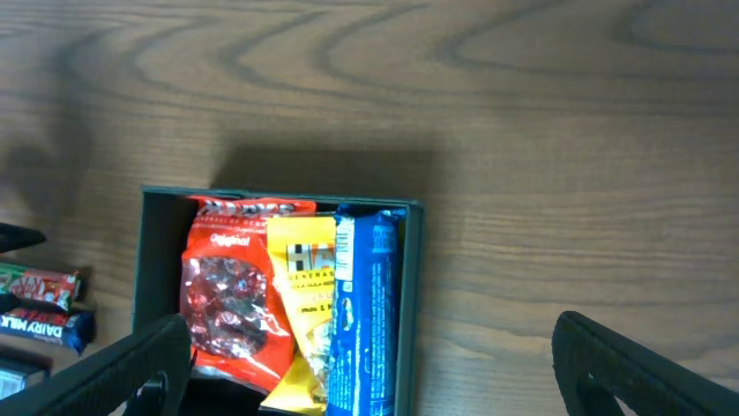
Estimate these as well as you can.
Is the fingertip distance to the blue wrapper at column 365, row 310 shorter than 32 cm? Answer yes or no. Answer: Yes
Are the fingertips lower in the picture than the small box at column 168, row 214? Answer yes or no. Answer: Yes
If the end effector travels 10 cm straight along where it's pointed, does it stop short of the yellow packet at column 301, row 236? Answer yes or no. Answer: Yes
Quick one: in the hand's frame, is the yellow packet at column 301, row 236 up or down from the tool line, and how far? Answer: Down 6.4 cm
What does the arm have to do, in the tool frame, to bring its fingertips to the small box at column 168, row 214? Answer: Left 15.4 cm / down 5.4 cm / forward 18.7 cm
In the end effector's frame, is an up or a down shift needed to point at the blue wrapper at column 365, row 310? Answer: Down
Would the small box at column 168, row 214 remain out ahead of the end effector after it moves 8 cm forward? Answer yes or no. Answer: Yes
